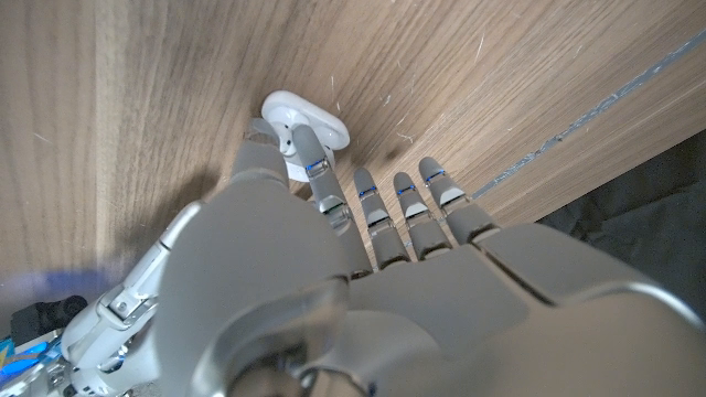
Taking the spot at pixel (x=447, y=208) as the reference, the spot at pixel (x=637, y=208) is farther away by 28.7 cm.
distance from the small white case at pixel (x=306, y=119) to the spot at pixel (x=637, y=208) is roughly 56.4 cm
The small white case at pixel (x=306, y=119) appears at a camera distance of 14.5 cm.
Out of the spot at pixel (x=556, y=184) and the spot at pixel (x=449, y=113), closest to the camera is the spot at pixel (x=449, y=113).
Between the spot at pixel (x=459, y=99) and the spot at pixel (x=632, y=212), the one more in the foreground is the spot at pixel (x=459, y=99).
